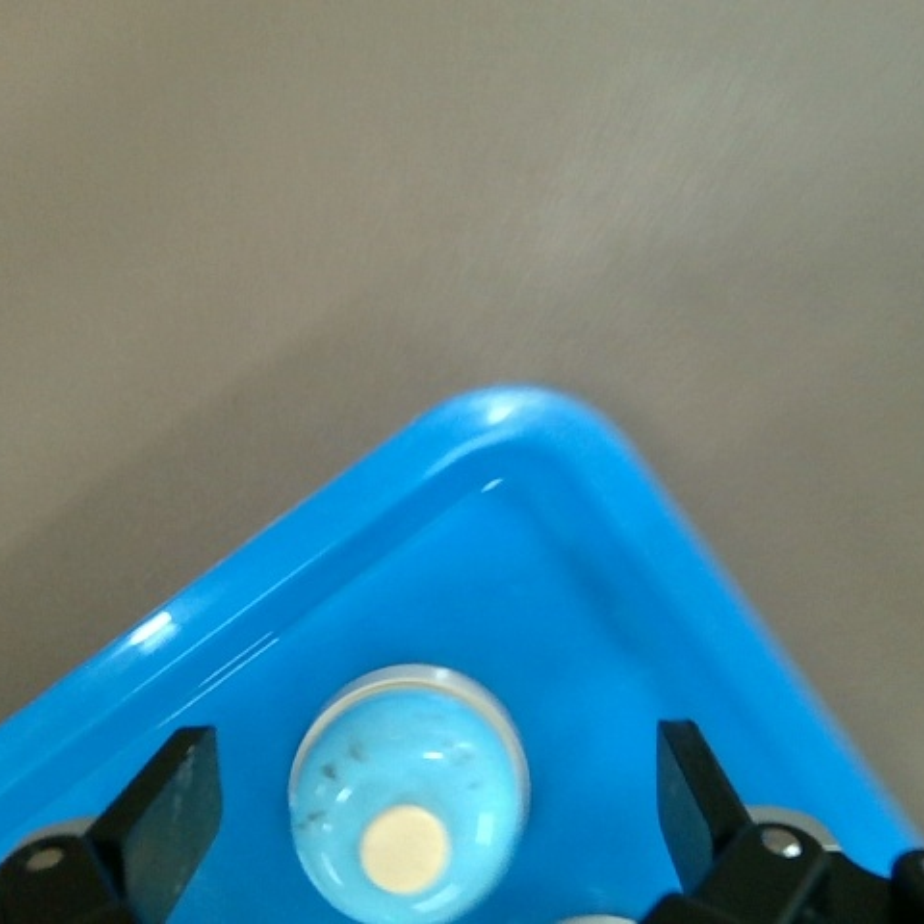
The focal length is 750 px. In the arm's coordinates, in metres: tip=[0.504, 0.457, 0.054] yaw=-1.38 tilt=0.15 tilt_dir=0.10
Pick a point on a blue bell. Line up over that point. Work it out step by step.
Blue bell: pixel (410, 790)
Where the gripper would land: (443, 698)
Gap right in the picture: about -0.008 m
Gap up in the picture: about -0.019 m
Picture right, in the arm's axes = (cos(yaw), sin(yaw)) = (cos(-1.38), sin(-1.38)) = (0.190, -0.982)
Picture up, in the arm's axes = (-sin(yaw), cos(yaw)) = (0.982, 0.190)
Move = gap right * picture right + gap up * picture up = -0.008 * (0.190, -0.982) + (-0.019) * (0.982, 0.190) = (-0.020, 0.004) m
Target = tip + move = (0.504, 0.457) + (-0.020, 0.004) = (0.484, 0.461) m
Distance to move = sqrt((-0.020)^2 + 0.004^2) = 0.02040 m
Lined up before the move (within 0.02 m)? 0.02040 >= 0.02, so no
